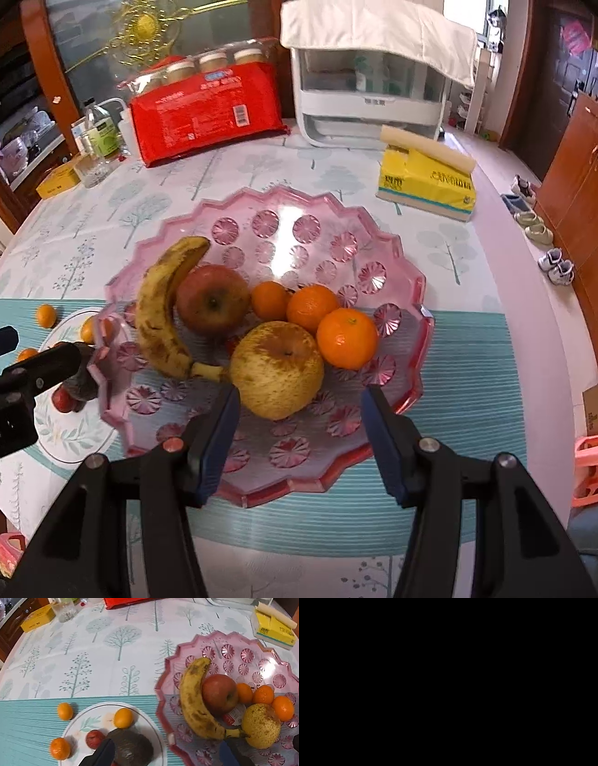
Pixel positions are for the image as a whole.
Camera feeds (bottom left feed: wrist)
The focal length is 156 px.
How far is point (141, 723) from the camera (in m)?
0.260
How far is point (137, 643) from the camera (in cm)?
34.5
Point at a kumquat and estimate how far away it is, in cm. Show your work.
Position in the image: (123, 717)
Edges: (113, 716), (134, 720)
Size in pixels = √((134 - 113)² + (720 - 716)²) = 21 px
Real size ≈ 3.4 cm
Depth = focal length × real size / size in pixels = 156 × 3.4 / 21 = 25.3 cm
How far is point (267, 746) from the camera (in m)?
0.190
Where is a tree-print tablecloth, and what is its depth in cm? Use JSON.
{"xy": [105, 649], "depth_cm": 34.0}
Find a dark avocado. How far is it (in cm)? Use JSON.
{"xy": [132, 749], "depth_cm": 19.3}
